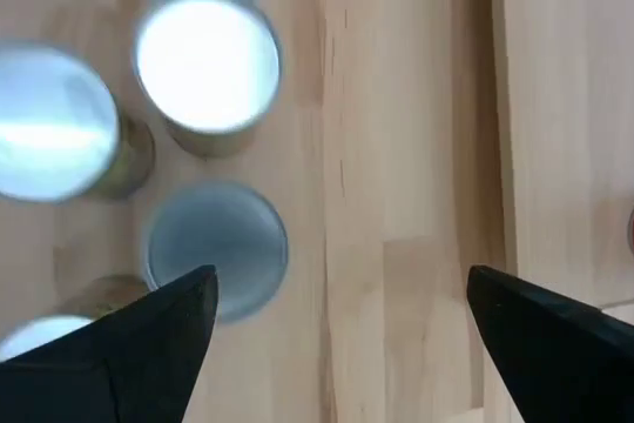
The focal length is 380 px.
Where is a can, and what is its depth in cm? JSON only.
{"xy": [42, 141], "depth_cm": 15.8}
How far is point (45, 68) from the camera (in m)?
0.159
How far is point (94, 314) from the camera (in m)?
0.176
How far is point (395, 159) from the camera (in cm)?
30.2
